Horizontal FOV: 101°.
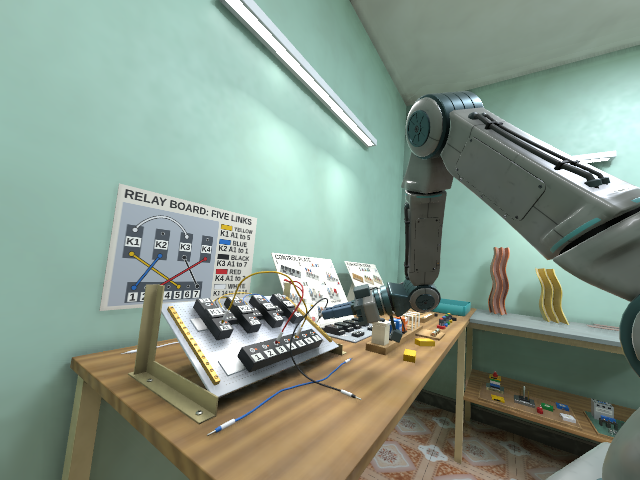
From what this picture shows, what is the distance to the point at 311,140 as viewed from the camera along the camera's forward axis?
128.1 cm

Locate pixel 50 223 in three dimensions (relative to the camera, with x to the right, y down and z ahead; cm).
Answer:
(-54.9, -3.4, 54.2)

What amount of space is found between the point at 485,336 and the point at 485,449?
69.7 centimetres

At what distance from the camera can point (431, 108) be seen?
0.402m

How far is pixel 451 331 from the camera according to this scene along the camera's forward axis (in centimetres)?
112.4

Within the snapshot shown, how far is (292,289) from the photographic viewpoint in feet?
3.167

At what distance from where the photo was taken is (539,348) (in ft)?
5.898

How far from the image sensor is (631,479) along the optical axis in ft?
0.694

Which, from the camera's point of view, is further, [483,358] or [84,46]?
[483,358]

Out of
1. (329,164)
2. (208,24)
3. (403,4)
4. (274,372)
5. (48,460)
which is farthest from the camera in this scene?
(403,4)

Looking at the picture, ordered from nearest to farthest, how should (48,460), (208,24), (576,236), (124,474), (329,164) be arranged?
(576,236) → (48,460) → (124,474) → (208,24) → (329,164)

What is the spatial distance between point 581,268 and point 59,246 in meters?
0.848

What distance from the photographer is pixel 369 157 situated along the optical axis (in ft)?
6.054

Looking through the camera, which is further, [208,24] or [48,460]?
[208,24]

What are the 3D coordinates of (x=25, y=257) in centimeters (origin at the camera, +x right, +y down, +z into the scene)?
(-56.9, 3.4, 51.4)

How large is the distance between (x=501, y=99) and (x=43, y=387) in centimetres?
289.7

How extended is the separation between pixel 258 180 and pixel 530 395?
6.478 feet

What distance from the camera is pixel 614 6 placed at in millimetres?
1489

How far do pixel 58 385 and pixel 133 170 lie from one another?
0.496m

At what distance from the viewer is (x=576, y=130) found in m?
1.828

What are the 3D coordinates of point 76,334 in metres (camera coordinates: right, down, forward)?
(-0.529, 0.205, 0.578)

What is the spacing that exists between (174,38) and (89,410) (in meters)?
0.936

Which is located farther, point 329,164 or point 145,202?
point 329,164
